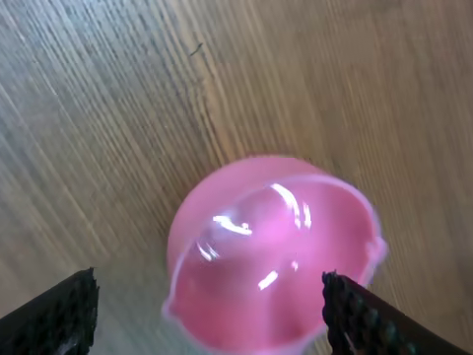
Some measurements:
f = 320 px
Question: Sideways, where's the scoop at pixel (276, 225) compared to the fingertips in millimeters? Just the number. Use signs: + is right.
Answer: 26

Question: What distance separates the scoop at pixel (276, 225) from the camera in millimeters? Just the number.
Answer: 133

